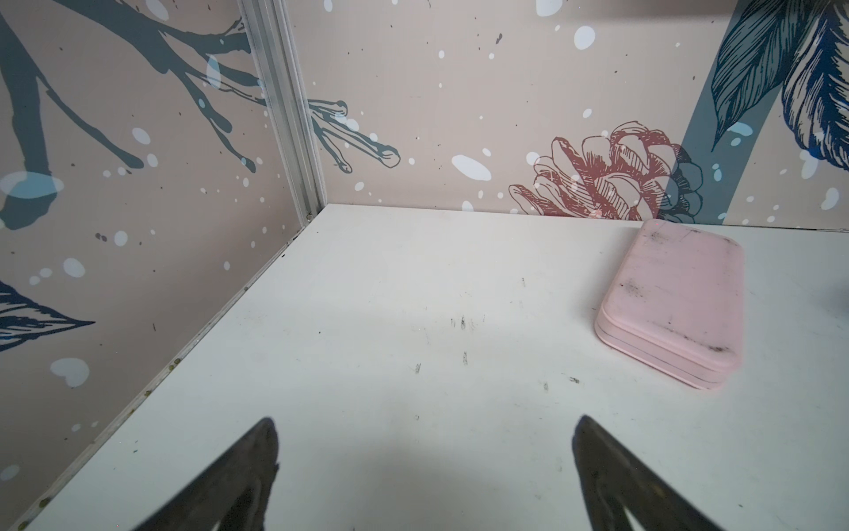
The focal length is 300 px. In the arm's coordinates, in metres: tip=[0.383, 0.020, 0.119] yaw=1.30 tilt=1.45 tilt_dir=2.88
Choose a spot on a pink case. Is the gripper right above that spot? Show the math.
Pink case: at (675, 308)
Spot straight below the gripper: below the image
Error right in the image ≈ 0.206 m
Error up in the image ≈ 0.130 m
Image right, in the arm's axes = (cos(yaw), sin(yaw)) = (cos(1.30), sin(1.30)) = (0.267, 0.964)
Image up, in the arm's axes = (-sin(yaw), cos(yaw)) = (-0.964, 0.267)
Move = error right * image right + error up * image up = 0.206 * (0.267, 0.964) + 0.130 * (-0.964, 0.267) = (-0.070, 0.233) m
Target = tip + move = (0.383, 0.020) + (-0.070, 0.233) = (0.313, 0.253) m
Length of the move = sqrt((-0.070)^2 + 0.233^2) = 0.243 m
Lined up (within 0.02 m)? 0.243 >= 0.02, so no
